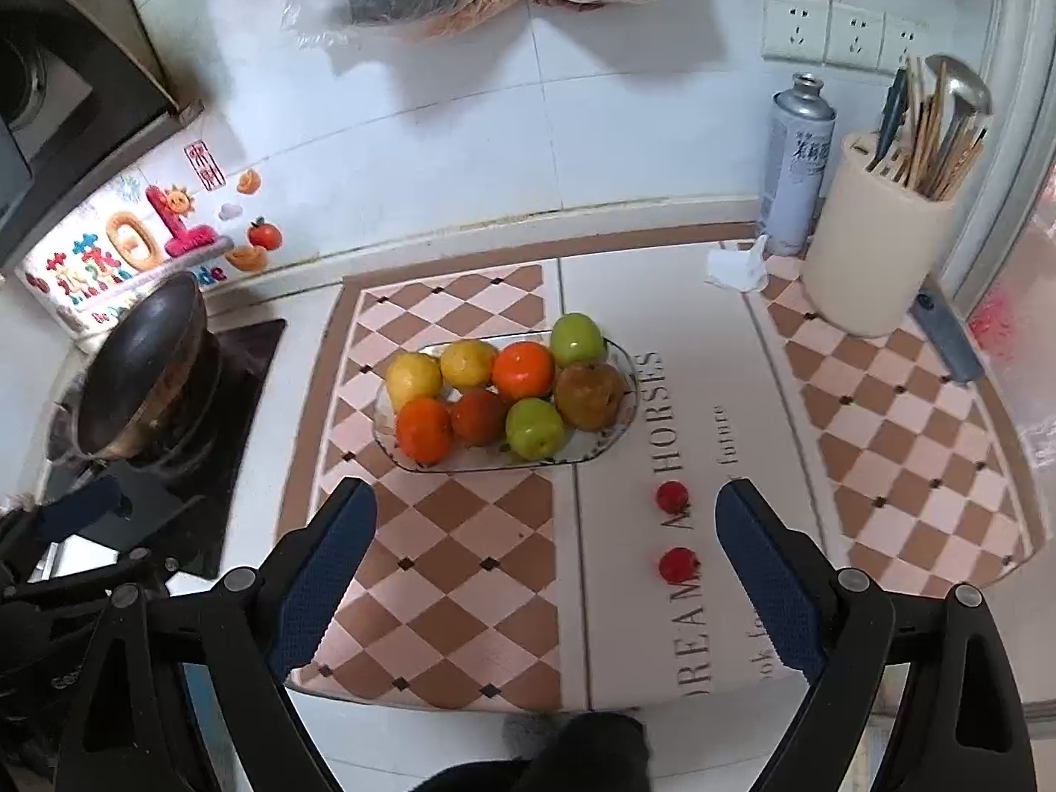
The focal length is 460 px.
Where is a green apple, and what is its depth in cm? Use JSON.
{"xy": [537, 434], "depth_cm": 40.3}
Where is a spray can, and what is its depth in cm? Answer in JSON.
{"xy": [801, 117], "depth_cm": 40.3}
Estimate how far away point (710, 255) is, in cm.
56.2
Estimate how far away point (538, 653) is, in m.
0.33
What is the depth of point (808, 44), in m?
0.39
